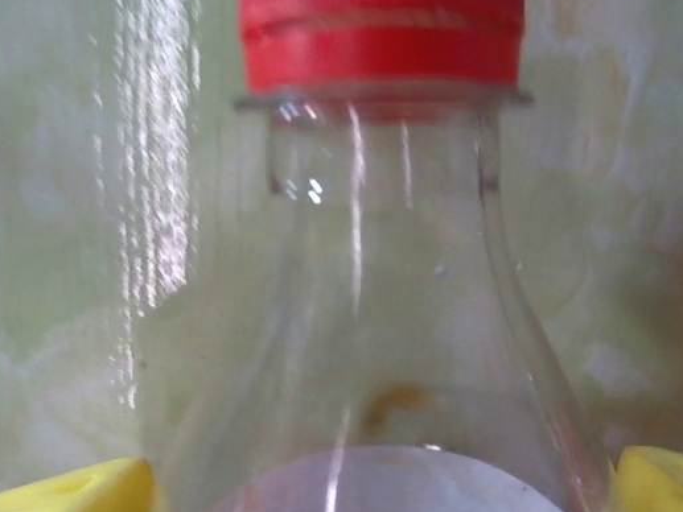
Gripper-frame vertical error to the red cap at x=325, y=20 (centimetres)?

up by 7.4

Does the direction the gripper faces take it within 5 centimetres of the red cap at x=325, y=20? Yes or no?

No

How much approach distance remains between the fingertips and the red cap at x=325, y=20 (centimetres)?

0.5

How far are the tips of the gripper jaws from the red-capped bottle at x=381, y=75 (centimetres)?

6.8

